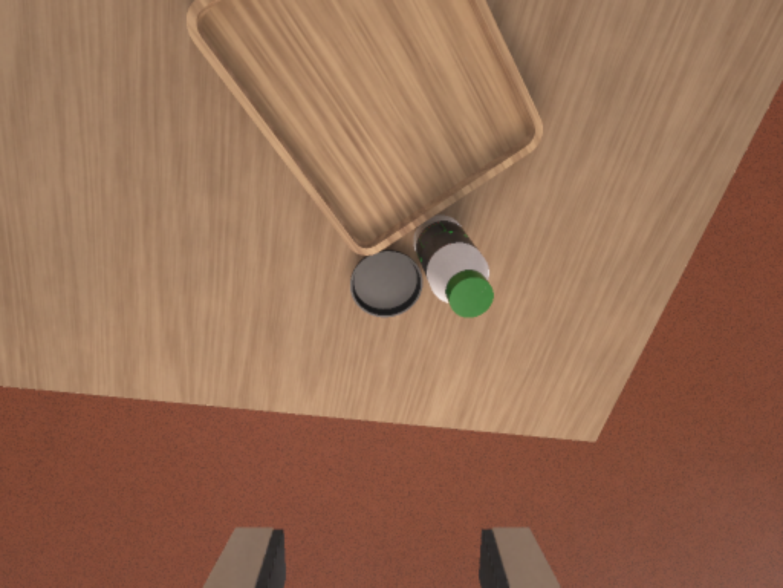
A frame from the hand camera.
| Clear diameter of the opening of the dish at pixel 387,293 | 2.4 in |
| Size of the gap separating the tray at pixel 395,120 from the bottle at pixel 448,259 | 0.3 in |
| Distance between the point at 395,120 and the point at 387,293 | 5.8 in |
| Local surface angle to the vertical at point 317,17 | 90° |
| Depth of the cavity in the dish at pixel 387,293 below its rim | 0.4 in |
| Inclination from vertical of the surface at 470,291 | 90° |
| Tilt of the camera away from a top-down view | 27° |
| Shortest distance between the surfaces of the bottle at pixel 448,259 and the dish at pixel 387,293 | 0.2 in |
